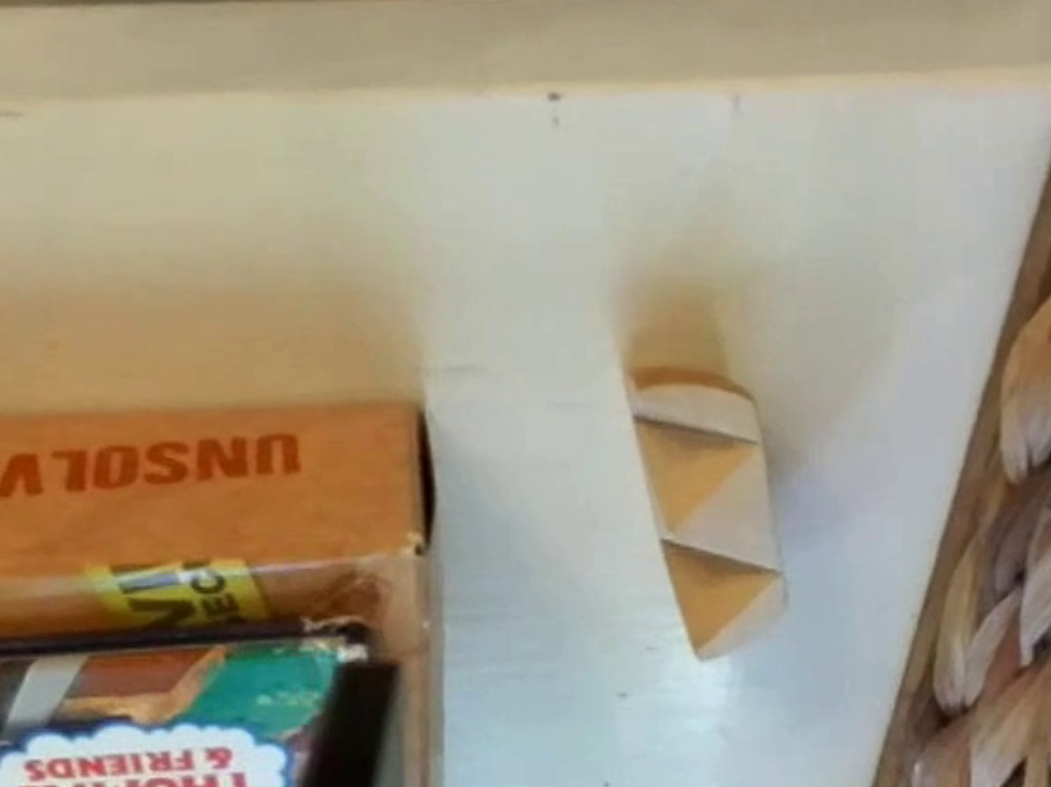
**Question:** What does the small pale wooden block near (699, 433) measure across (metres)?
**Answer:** 0.023 metres.

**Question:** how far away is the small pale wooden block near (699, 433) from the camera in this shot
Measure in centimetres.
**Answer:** 28.4 centimetres.

